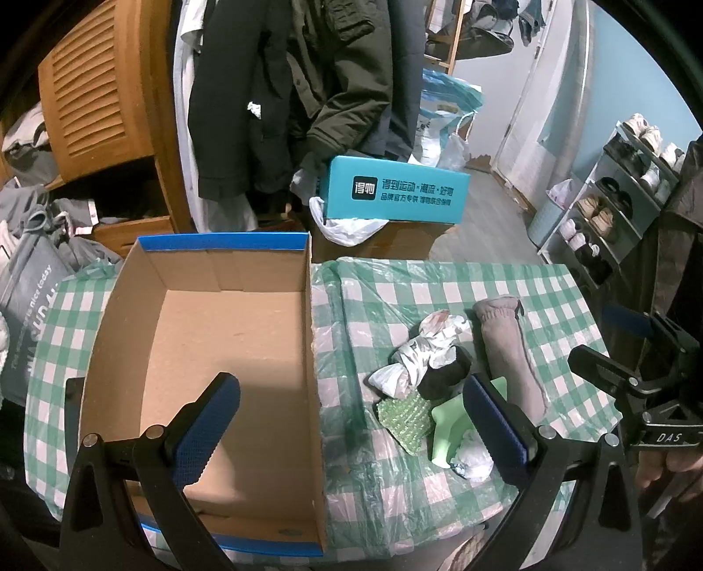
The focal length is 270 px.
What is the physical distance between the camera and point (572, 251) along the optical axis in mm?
951

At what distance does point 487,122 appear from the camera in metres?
1.338

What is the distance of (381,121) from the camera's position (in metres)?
0.478

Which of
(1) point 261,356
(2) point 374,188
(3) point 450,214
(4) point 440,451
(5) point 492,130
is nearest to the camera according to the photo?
(4) point 440,451

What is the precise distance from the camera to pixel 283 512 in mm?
209

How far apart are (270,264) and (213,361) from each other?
0.141 meters

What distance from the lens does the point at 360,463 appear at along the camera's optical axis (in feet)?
0.805

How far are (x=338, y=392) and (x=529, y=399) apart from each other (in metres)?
0.272

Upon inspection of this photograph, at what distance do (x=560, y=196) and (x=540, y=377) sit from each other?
1.193 m

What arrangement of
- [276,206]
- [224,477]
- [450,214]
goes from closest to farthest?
[224,477], [450,214], [276,206]

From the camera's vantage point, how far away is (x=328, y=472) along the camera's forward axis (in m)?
0.240

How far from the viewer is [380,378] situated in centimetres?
26.9

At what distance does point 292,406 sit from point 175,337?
18.0 cm

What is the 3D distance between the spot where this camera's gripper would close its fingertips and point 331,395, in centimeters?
18.0

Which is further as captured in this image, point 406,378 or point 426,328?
point 426,328

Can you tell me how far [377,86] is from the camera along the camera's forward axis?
38.2 cm

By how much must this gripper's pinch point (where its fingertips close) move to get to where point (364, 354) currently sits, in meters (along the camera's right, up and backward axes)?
(0.018, -0.036, -0.190)

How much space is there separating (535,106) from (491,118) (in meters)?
0.340

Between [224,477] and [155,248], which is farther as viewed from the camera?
[155,248]

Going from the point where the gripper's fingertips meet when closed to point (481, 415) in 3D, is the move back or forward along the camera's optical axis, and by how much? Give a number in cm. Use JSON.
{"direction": "back", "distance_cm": 4.7}

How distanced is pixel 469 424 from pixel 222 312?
340mm

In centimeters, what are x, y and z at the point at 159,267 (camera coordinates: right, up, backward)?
(-25.6, 3.8, -29.5)

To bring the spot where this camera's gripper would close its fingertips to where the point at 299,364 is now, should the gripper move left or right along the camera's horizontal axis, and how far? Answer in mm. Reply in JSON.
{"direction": "left", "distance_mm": 60}

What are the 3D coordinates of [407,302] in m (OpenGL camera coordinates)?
(0.084, -0.010, -0.392)

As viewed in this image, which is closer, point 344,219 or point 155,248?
point 155,248

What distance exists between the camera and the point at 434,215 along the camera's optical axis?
1.964 feet

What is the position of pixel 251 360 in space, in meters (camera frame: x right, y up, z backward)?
(-0.120, -0.078, -0.304)
